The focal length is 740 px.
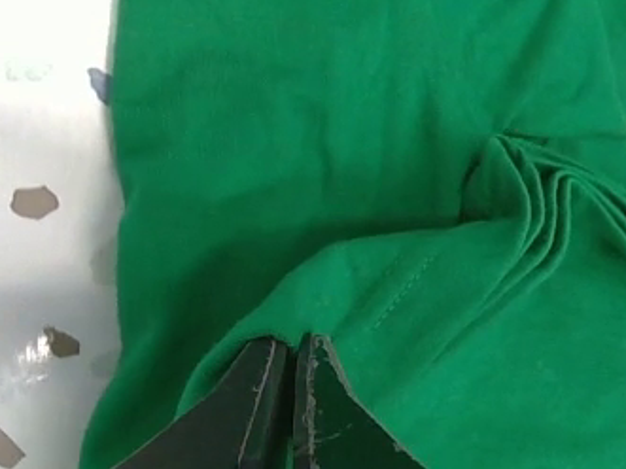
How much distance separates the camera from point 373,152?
20.5 cm

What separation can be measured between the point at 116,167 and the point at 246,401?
9.4 centimetres

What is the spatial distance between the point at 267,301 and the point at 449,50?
9.2 cm

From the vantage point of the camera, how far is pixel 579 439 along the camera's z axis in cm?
23.9

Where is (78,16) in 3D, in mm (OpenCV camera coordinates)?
(-53, -50, 168)

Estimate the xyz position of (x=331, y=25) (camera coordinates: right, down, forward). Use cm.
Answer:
(0.5, -5.5, 19.3)

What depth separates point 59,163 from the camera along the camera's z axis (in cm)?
17.3

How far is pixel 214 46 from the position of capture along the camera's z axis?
18.0 cm

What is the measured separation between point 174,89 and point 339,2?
0.050m

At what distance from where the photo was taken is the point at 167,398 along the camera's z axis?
18.5 centimetres

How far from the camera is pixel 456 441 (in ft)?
0.729

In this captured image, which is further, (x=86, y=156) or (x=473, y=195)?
(x=473, y=195)

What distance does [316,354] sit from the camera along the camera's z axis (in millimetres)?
126

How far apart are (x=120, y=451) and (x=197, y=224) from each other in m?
0.060

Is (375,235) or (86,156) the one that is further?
(375,235)

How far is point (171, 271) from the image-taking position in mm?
182

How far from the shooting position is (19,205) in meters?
0.170

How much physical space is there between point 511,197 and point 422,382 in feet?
0.192

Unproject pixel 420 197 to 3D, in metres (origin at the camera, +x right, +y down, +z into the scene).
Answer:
(0.032, -0.011, 0.216)

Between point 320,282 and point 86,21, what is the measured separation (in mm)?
83

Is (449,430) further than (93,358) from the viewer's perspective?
Yes
